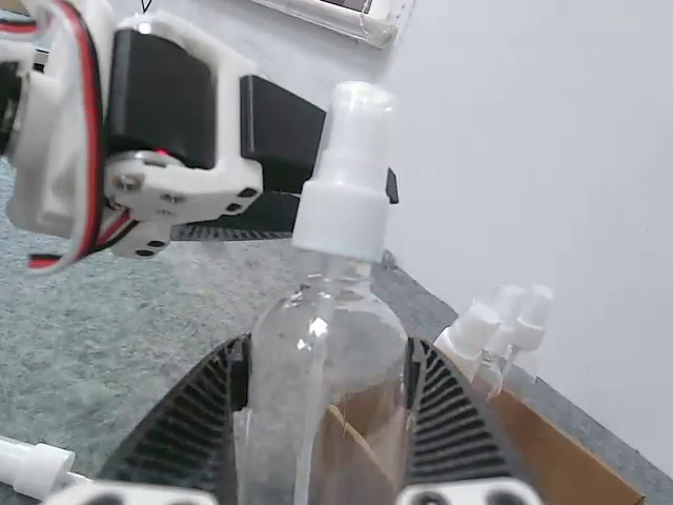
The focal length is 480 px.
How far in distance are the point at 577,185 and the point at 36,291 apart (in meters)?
0.483

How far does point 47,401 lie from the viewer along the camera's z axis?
0.914ft

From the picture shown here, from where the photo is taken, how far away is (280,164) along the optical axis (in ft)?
0.455

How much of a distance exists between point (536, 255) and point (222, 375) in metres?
0.456

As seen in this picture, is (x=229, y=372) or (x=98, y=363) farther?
(x=98, y=363)

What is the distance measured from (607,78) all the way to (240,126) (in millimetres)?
433

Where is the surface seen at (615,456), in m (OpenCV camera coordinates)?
(0.254, 0.183, 0.426)

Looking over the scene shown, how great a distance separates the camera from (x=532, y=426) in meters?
0.320

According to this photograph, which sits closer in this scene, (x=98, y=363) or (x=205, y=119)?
(x=205, y=119)

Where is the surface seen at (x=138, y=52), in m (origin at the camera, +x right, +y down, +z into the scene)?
(-0.048, -0.050, 0.119)

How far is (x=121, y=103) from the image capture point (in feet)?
0.373

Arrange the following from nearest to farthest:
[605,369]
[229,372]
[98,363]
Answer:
[229,372] → [98,363] → [605,369]

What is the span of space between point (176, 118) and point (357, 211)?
0.055 m

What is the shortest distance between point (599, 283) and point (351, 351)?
0.425 m

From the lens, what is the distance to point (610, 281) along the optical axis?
449mm

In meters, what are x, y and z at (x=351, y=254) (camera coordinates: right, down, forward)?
(0.004, 0.001, 0.106)

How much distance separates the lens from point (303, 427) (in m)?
0.112

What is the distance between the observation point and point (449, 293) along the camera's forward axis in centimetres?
57.1

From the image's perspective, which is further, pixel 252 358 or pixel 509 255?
pixel 509 255

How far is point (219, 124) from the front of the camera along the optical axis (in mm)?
131

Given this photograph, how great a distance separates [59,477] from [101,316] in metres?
0.146

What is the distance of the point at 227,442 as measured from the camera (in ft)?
0.306

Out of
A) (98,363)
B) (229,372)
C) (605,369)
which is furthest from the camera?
(605,369)
